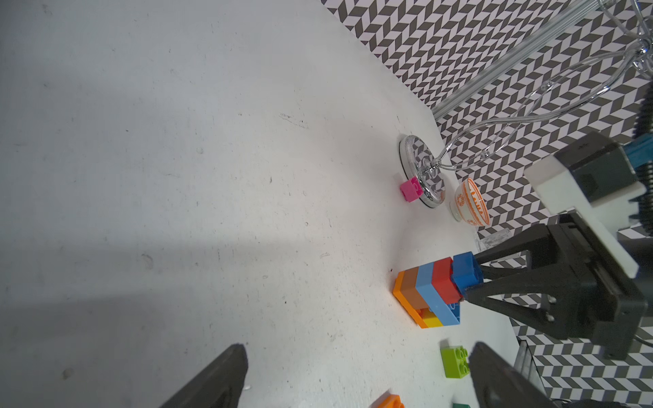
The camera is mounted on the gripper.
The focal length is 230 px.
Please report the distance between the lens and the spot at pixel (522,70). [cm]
The spot at pixel (522,70) sits about 66.3 centimetres away.
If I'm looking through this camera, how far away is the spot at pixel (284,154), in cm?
Roughly 22.3 centimetres.
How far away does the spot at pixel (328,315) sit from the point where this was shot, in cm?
The depth is 19.6 centimetres.
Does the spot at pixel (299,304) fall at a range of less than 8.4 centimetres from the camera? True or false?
false
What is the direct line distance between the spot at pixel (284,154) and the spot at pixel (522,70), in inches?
They're about 31.5 inches apart.
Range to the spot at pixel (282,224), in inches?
Looks like 7.6 inches.
